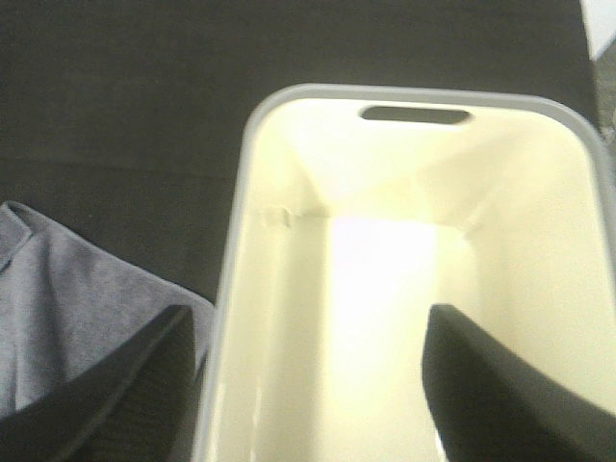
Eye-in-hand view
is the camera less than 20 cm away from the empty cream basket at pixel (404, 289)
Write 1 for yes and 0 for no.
0

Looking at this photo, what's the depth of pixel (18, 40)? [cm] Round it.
65 cm

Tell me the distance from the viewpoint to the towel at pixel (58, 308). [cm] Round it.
49 cm

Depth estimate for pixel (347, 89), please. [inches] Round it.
14 in

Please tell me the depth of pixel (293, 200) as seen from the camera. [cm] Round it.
51 cm

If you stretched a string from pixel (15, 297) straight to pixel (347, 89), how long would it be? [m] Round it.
0.39 m

